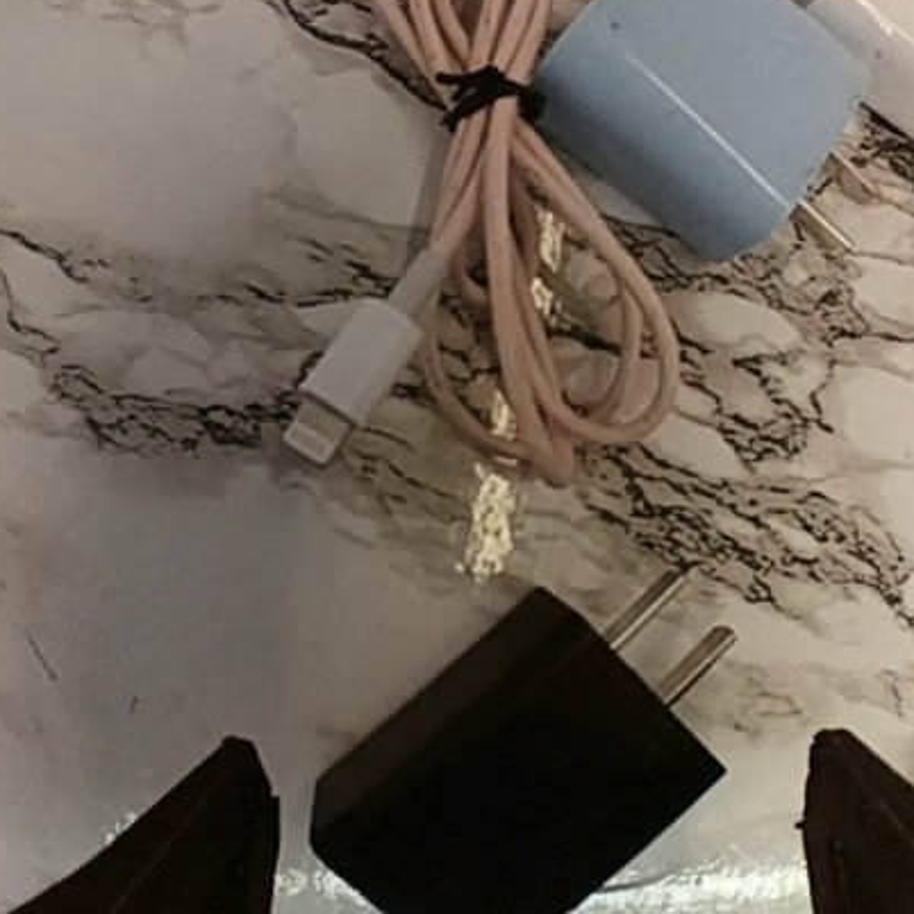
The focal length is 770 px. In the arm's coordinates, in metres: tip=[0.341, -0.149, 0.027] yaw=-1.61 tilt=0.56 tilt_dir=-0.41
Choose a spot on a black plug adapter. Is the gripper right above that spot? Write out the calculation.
Black plug adapter: at (539, 765)
Spot straight below the gripper: (538, 784)
Error right in the image ≈ 0.000 m
Error up in the image ≈ 0.004 m
Image right, in the arm's axes = (cos(yaw), sin(yaw)) = (cos(-1.61), sin(-1.61)) = (-0.039, -0.999)
Image up, in the arm's axes = (-sin(yaw), cos(yaw)) = (0.999, -0.039)
Move = error right * image right + error up * image up = 0.000 * (-0.039, -0.999) + 0.004 * (0.999, -0.039) = (0.004, 0.000) m
Goal = tip + move = (0.341, -0.149) + (0.004, 0.000) = (0.345, -0.149) m
Length of the move = sqrt(0.004^2 + 0.000^2) = 0.004 m
Lined up (within 0.02 m)? 0.004 < 0.02, so yes
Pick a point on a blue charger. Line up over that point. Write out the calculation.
Blue charger: at (694, 85)
Spot straight below the gripper: (538, 784)
Error right in the image ≈ 0.024 m
Error up in the image ≈ 0.096 m
Image right, in the arm's axes = (cos(yaw), sin(yaw)) = (cos(-1.61), sin(-1.61)) = (-0.039, -0.999)
Image up, in the arm's axes = (-sin(yaw), cos(yaw)) = (0.999, -0.039)
Move = error right * image right + error up * image up = 0.024 * (-0.039, -0.999) + 0.096 * (0.999, -0.039) = (0.095, -0.028) m
Goal = tip + move = (0.341, -0.149) + (0.095, -0.028) = (0.436, -0.177) m
Length of the move = sqrt(0.095^2 + (-0.028)^2) = 0.099 m
Lined up already (within 0.02 m)? 0.099 >= 0.02, so no
